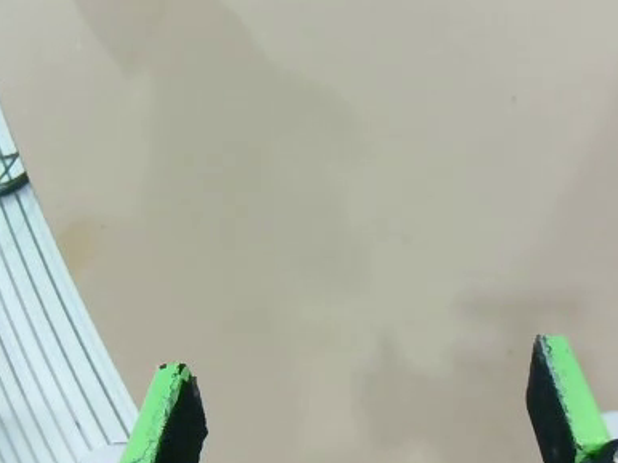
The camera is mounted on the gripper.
<question>Measured from the camera, is pixel (136, 56) farther than pixel (585, 268)? (Y/N)</question>
<answer>Y.</answer>
<question>Measured from the camera, is pixel (248, 223) farther than pixel (481, 348)? (Y/N)</question>
<answer>Y.</answer>
<question>I need the actual distance from pixel (316, 394) to pixel (585, 268), not the on-screen one. Measure in meters. Reply in plain English.</question>
<answer>Around 0.214m, point to point.</answer>
<question>How far off is pixel (306, 295) from whoever took this picture? Measure in meters. Reply in plain English.</question>
<answer>0.426m.</answer>
<question>Pixel (306, 295) from pixel (248, 223), distance? Measure in meters. Reply in plain English.</question>
<answer>It's about 0.073m.</answer>
